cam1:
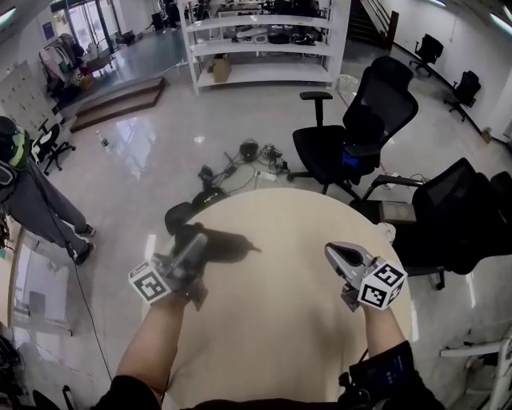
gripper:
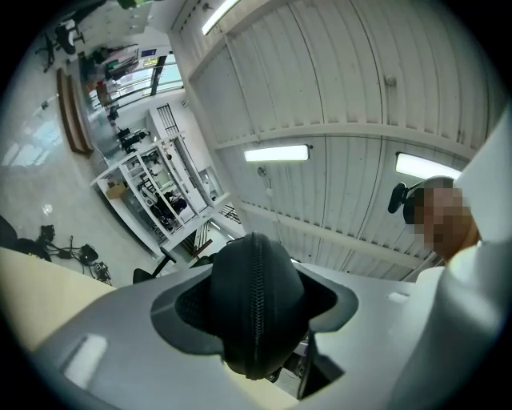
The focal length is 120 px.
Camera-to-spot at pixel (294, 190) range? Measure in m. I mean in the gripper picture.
2.35 m
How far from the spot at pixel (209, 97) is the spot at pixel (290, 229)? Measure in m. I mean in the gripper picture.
3.93 m
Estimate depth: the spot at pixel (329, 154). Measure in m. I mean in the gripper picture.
1.48 m
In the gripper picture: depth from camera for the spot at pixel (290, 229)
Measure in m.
3.19 m
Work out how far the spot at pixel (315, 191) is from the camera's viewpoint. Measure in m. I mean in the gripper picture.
2.02 m
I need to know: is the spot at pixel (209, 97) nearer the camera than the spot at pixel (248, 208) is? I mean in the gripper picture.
yes
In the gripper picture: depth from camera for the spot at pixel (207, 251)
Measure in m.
5.97 m
